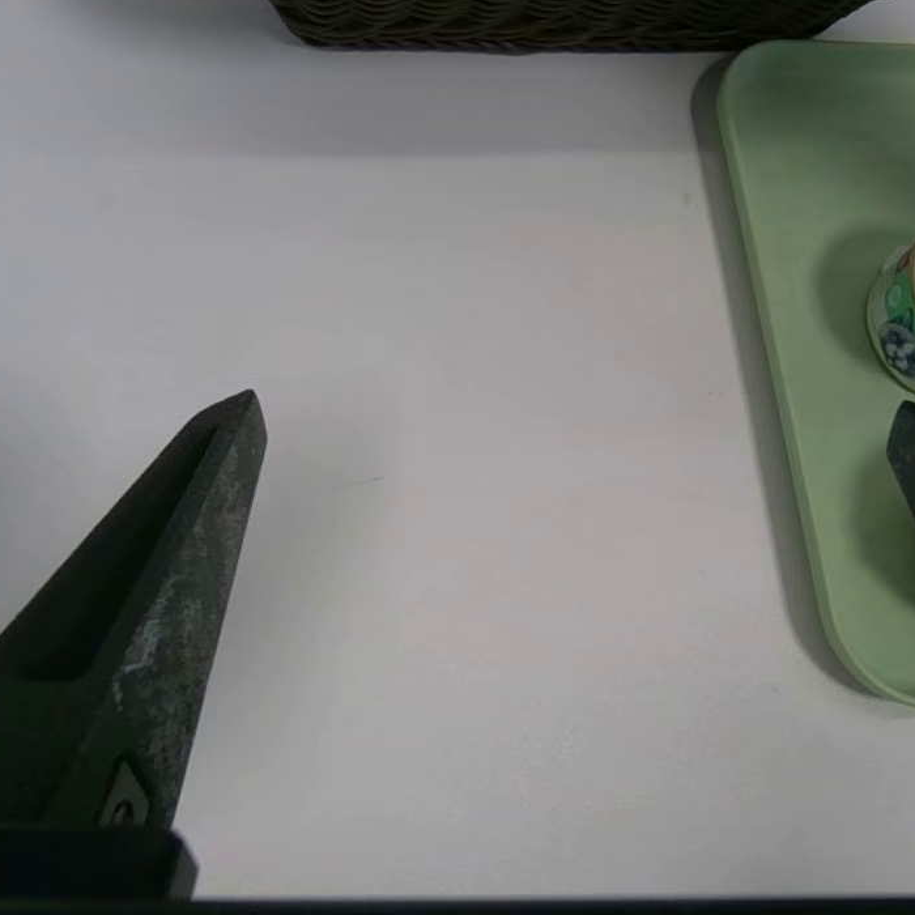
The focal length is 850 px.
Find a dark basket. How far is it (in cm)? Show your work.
Location: (401, 11)
Edges: (279, 12), (850, 12)
Size in pixels = 850 − 279 = 571 px
True size ≈ 22.3 cm
Distance = focal length × true size / size in pixels = 850 × 22.3 / 571 = 33.2 cm
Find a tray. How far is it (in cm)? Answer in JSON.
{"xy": [884, 135], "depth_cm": 35.7}
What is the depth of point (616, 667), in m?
0.272
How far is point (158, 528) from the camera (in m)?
0.093
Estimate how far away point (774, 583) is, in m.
0.289
